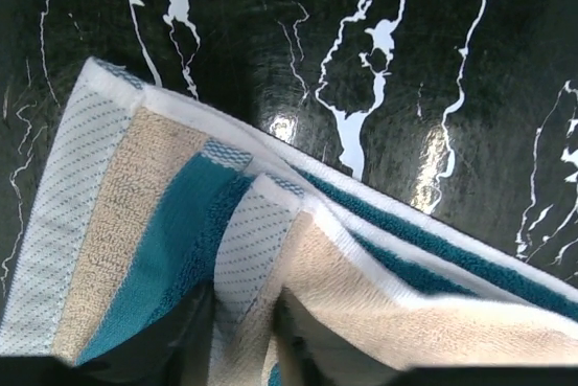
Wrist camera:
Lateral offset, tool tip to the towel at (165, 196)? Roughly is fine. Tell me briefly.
I'd say 3cm to the left.
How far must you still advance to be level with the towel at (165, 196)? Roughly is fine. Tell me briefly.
2cm.
